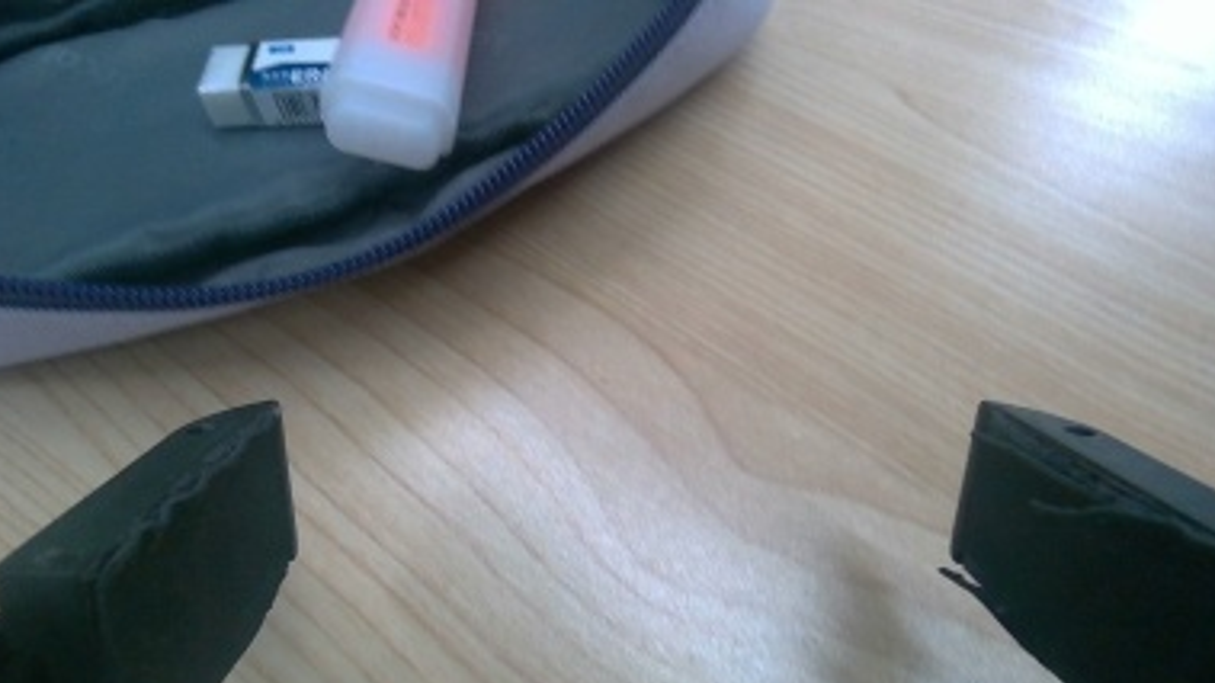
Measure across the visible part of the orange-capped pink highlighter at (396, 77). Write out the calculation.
Real size ~ 2.3 cm
Opposite edges: (331, 67), (458, 87)
Apparent size = sqrt((458 - 331)**2 + (87 - 67)**2) = 129 px
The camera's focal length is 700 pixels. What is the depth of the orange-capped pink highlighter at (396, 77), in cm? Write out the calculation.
Depth = focal length * real size / apparent size = 700 * 2.3 / 129 = 12.5 cm
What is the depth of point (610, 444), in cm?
12.5
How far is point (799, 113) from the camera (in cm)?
16.7
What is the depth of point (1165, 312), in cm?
13.6
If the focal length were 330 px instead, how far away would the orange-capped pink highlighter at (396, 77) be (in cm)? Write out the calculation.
Depth = focal length * real size / apparent size = 330 * 2.3 / 129 = 5.9 cm
